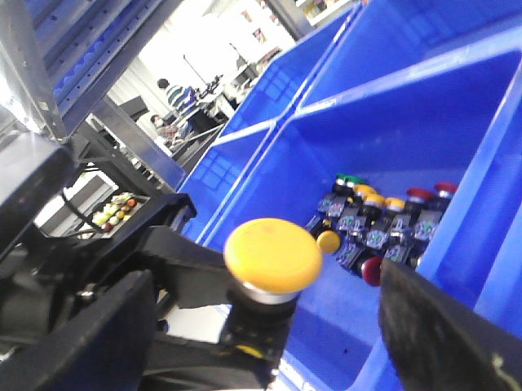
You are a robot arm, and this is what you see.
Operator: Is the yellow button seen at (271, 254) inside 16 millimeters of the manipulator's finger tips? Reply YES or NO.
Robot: NO.
